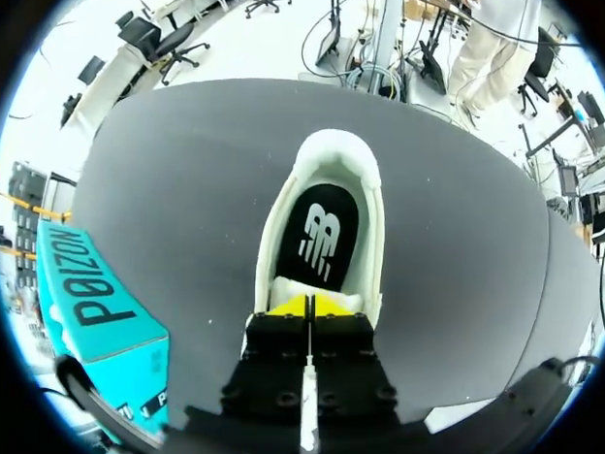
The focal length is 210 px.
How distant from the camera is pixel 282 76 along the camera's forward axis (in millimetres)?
1172

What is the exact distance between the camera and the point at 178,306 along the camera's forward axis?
0.720 feet

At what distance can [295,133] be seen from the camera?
0.235m

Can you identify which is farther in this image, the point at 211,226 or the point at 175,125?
the point at 175,125

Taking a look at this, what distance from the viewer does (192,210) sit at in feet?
0.778

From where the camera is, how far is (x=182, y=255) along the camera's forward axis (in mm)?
229

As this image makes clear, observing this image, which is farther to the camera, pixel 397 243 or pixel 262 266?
pixel 397 243

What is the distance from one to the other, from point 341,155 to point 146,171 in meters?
0.334

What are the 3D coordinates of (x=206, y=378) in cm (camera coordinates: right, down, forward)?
(-13.1, 20.8, 19.8)

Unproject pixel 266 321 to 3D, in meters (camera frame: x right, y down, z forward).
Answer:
(-0.015, 0.039, 0.077)

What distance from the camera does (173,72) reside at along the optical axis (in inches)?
55.09

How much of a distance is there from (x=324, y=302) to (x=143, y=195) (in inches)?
12.88

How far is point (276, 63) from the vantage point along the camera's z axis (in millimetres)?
1210

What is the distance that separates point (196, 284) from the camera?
0.724 feet

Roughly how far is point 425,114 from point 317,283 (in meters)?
0.266

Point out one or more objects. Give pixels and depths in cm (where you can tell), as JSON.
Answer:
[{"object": "white tongue", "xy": [275, 290]}, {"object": "white collar", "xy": [329, 147], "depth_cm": 10.6}]

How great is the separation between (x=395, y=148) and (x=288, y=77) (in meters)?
1.372

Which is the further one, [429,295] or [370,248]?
[429,295]
